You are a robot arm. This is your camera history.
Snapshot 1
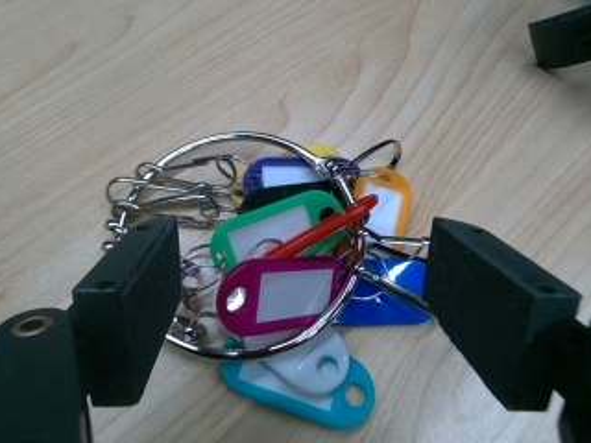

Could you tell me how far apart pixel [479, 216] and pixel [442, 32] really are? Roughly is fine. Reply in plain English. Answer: In the real scene, pixel [479, 216] and pixel [442, 32] are separated by 0.11 m, point to point.
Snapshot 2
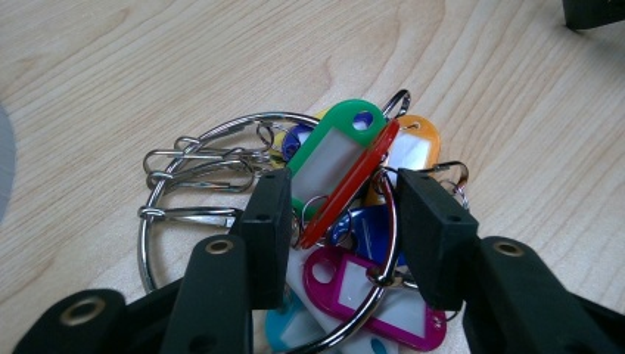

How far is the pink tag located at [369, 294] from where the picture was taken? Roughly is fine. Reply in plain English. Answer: From the lens, the pink tag located at [369, 294] is about 0.09 m away.
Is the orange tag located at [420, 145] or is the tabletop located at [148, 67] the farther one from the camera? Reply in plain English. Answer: Between the orange tag located at [420, 145] and the tabletop located at [148, 67], the one lying at greater depth is the tabletop.
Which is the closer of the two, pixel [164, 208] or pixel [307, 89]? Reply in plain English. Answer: From the camera's viewpoint, the closer of pixel [164, 208] and pixel [307, 89] is pixel [164, 208].
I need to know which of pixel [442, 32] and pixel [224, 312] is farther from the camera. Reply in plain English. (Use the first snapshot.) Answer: Of pixel [442, 32] and pixel [224, 312], the one farther from the camera is pixel [442, 32].
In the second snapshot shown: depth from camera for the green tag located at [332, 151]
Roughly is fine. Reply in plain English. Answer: Looking through the camera, the green tag located at [332, 151] is about 0.10 m away.
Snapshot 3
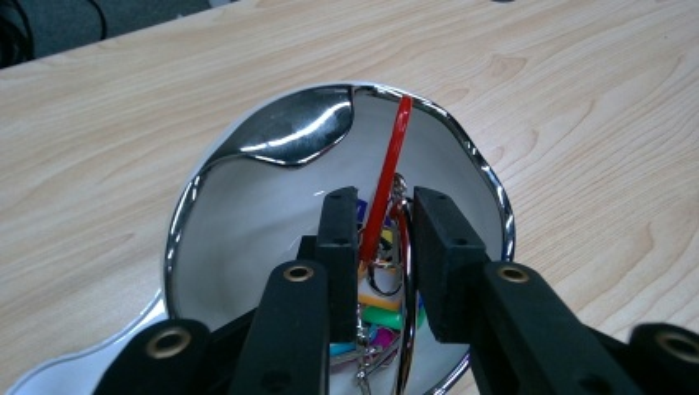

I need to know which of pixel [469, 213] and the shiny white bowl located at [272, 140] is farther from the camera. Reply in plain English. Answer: In terms of distance to the camera, between pixel [469, 213] and the shiny white bowl located at [272, 140] the larger belongs to pixel [469, 213].
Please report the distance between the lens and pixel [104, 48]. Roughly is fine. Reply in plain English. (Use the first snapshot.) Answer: From where the picture was taken, pixel [104, 48] is about 0.19 m away.
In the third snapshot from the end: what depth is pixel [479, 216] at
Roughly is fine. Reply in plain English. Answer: The range from the camera to pixel [479, 216] is 0.16 m.
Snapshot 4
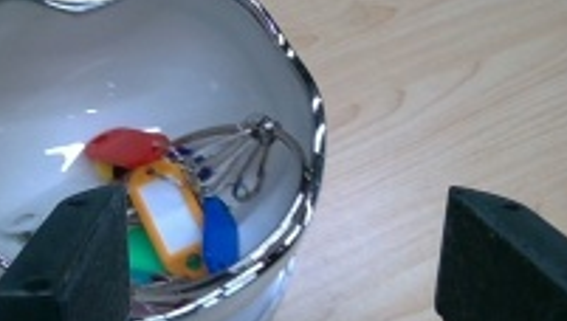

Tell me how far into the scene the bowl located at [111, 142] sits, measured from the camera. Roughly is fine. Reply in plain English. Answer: Relative to the camera, the bowl located at [111, 142] sits at a depth of 0.24 m.
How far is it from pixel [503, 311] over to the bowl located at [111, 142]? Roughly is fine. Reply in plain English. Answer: Measured point to point, pixel [503, 311] and the bowl located at [111, 142] are 0.19 m apart.
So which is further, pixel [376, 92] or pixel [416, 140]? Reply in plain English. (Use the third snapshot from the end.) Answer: Of pixel [376, 92] and pixel [416, 140], the more distant from the viewpoint is pixel [376, 92].
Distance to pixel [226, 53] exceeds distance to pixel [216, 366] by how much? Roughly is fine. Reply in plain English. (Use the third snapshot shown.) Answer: The front-to-back separation from pixel [216, 366] back to pixel [226, 53] is 0.23 m.
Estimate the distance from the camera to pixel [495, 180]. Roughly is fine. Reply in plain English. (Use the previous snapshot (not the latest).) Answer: The photo places pixel [495, 180] at a depth of 0.14 m.
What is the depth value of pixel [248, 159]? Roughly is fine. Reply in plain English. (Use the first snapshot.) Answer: Pixel [248, 159] appears at a camera distance of 0.16 m.
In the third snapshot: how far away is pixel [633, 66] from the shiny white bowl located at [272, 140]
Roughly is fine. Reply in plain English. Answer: The shiny white bowl located at [272, 140] and pixel [633, 66] are 0.34 m apart.
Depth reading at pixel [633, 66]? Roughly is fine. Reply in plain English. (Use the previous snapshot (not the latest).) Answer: The depth of pixel [633, 66] is 0.31 m.
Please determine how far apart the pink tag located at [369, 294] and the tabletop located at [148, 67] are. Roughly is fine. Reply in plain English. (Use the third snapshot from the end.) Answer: The Euclidean distance from the pink tag located at [369, 294] to the tabletop located at [148, 67] measures 0.14 m.
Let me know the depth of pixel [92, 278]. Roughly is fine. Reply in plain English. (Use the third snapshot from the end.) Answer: Relative to the camera, pixel [92, 278] sits at a depth of 0.11 m.
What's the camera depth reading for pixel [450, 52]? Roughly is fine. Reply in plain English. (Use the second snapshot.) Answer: Seen from the camera, pixel [450, 52] lies at a depth of 0.16 m.
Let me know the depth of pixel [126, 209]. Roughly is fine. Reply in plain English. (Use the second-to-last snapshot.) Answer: The camera is separated from pixel [126, 209] by 0.22 m.
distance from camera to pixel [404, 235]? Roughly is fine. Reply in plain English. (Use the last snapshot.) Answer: Pixel [404, 235] appears at a camera distance of 0.30 m.
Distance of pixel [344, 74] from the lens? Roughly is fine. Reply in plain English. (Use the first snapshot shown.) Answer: Pixel [344, 74] is at a depth of 0.19 m.
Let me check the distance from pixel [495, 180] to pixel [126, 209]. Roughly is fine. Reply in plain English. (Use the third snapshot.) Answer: The segment joining pixel [495, 180] and pixel [126, 209] has a length of 0.22 m.
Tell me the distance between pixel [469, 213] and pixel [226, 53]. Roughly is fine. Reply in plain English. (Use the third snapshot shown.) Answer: Measured point to point, pixel [469, 213] and pixel [226, 53] are 0.24 m apart.
